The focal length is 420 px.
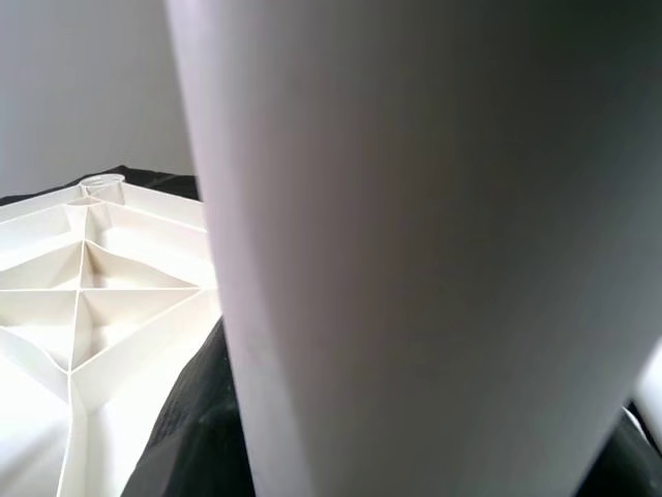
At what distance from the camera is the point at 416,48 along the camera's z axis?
42mm

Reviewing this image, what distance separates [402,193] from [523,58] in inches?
0.70

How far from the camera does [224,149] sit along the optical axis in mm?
55

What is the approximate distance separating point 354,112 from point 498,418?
46 millimetres

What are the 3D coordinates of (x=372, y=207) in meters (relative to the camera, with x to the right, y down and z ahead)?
(0.005, -0.004, 0.048)

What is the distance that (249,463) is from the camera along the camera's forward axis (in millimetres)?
65

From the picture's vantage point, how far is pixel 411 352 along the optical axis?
5.3 centimetres

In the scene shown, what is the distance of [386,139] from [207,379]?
45 millimetres

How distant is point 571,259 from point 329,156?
32 millimetres

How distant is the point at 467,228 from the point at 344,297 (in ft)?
0.054

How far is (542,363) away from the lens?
0.057m

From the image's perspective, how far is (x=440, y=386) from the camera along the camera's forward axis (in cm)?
5.5

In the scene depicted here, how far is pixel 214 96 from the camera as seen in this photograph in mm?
53

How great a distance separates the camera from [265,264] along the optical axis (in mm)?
55

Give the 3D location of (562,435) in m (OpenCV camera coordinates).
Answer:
(0.034, 0.028, 0.061)

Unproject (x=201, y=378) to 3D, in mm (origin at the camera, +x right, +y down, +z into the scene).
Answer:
(-20, 21, 65)

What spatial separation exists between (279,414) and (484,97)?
0.160 feet

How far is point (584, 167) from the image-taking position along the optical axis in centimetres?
4.6
